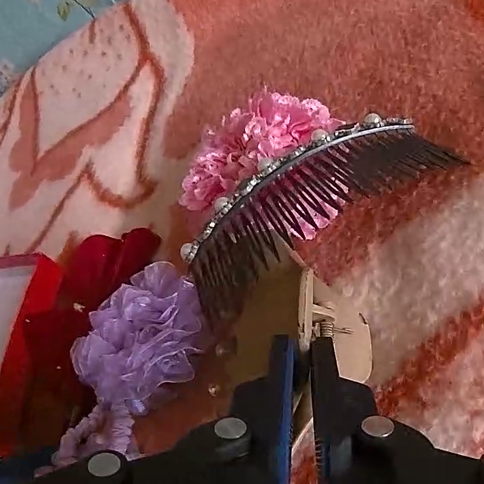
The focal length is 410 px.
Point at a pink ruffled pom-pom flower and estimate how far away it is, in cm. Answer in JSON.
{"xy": [275, 123], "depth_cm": 19.2}
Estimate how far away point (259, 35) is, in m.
0.316
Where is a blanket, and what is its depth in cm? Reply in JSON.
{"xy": [412, 9], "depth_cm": 24.2}
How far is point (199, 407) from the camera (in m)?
0.166
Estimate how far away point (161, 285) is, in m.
0.182
